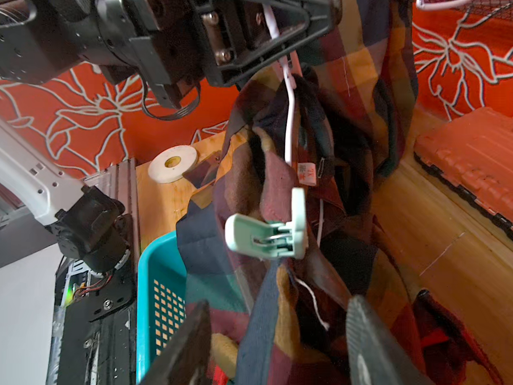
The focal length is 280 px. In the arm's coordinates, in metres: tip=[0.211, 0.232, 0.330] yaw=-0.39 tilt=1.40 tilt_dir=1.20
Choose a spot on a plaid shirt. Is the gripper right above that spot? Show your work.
Plaid shirt: pixel (362, 36)
Spot straight below the gripper: below the image
Offset right in the image ≈ 0.114 m
Offset up in the image ≈ 0.394 m
Image right, in the arm's axes = (cos(yaw), sin(yaw)) = (cos(-0.39), sin(-0.39)) = (0.925, -0.380)
Image up, in the arm's axes = (-sin(yaw), cos(yaw)) = (0.380, 0.925)
Move = offset right × image right + offset up × image up = 0.114 × (0.925, -0.380) + 0.394 × (0.380, 0.925) = (0.255, 0.321) m
New position = tip + move = (0.211, 0.232) + (0.255, 0.321) = (0.466, 0.553) m
Length of the move = √(0.255² + 0.321²) = 0.410 m
Lined up (within 0.02 m)? 0.410 ≥ 0.02, so no
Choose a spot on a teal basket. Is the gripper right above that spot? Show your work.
Teal basket: pixel (159, 299)
Spot straight below the gripper: below the image
Offset right in the image ≈ -0.191 m
Offset up in the image ≈ 0.140 m
Image right, in the arm's axes = (cos(yaw), sin(yaw)) = (cos(-0.39), sin(-0.39)) = (0.925, -0.380)
Image up, in the arm's axes = (-sin(yaw), cos(yaw)) = (0.380, 0.925)
Move = offset right × image right + offset up × image up = -0.191 × (0.925, -0.380) + 0.140 × (0.380, 0.925) = (-0.123, 0.202) m
New position = tip + move = (0.211, 0.232) + (-0.123, 0.202) = (0.088, 0.434) m
Length of the move = √((-0.123)² + 0.202²) = 0.237 m
Lined up (within 0.02 m)? 0.237 ≥ 0.02, so no
